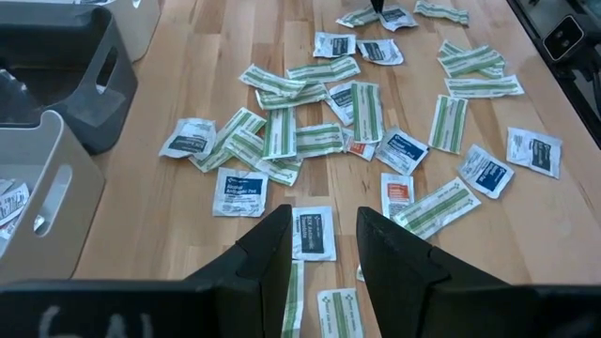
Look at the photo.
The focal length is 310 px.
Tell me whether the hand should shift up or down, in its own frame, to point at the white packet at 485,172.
down
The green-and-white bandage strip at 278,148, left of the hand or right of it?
left
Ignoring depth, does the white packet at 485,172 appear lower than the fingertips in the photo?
no
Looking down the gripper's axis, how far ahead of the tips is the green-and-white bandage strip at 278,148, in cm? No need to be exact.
21 centimeters
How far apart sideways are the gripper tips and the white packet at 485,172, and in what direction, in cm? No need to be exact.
right: 18 centimeters
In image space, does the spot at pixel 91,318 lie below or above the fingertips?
below
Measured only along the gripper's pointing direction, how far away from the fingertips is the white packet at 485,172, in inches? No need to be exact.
8 inches
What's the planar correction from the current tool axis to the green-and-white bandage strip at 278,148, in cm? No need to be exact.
left: 4 centimeters, then down: 3 centimeters
